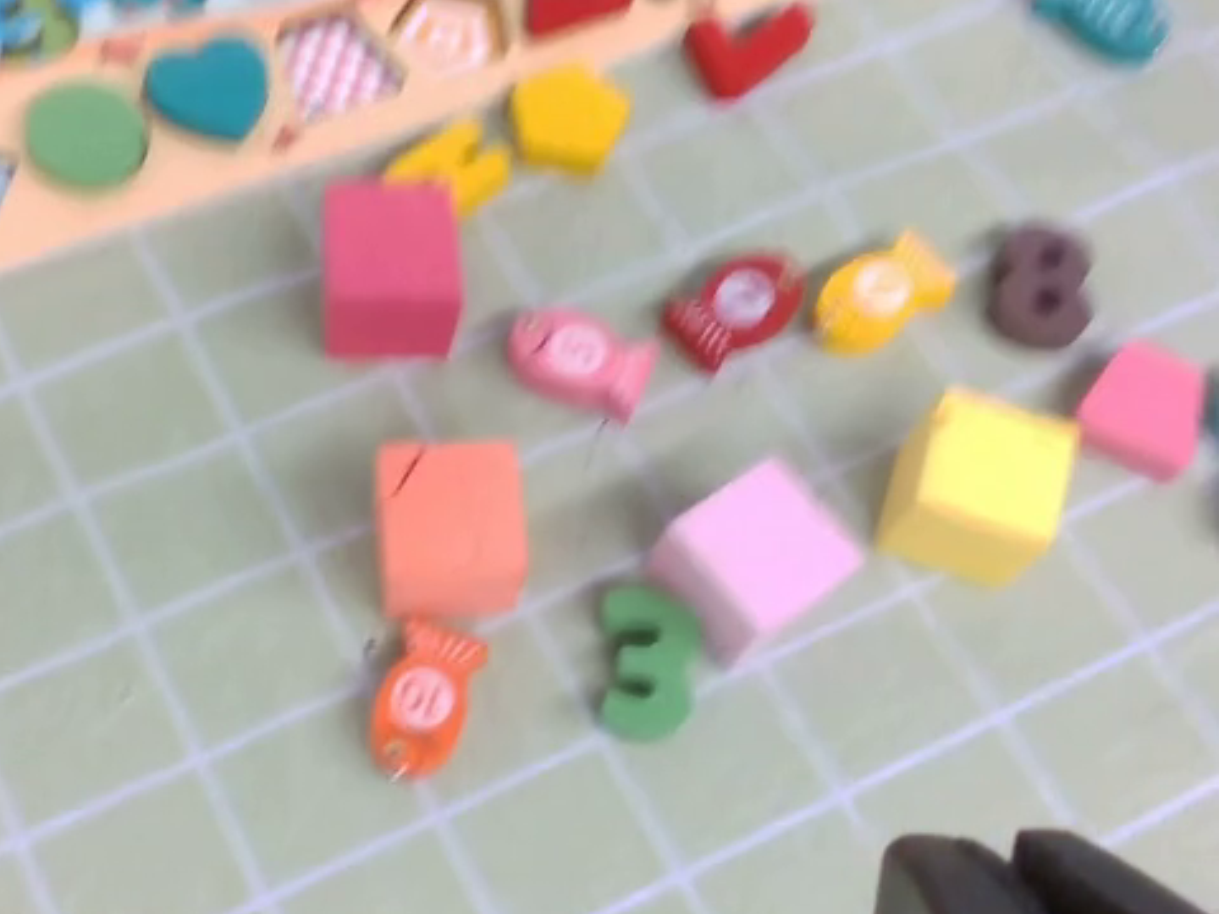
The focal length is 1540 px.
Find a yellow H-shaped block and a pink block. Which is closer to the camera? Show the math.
Yellow H-shaped block: at (448, 158), depth: about 45.4 cm
Pink block: at (752, 554), depth: about 38.2 cm
Depths: 38.2 < 45.4
Closer: pink block
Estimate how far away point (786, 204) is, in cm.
46.6
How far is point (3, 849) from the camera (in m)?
0.382
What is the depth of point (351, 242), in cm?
41.5
